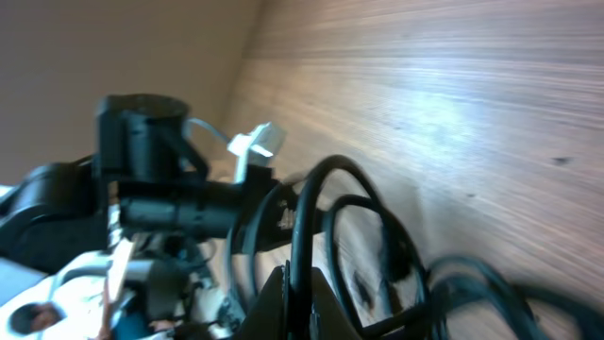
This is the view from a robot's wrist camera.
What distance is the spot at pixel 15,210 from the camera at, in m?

0.218 meters

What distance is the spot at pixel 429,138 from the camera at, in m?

0.362 meters

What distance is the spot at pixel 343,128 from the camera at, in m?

0.478 meters

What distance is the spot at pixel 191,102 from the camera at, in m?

0.837 meters

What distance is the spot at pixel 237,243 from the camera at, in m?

0.283 meters

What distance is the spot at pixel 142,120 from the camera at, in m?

0.236 meters

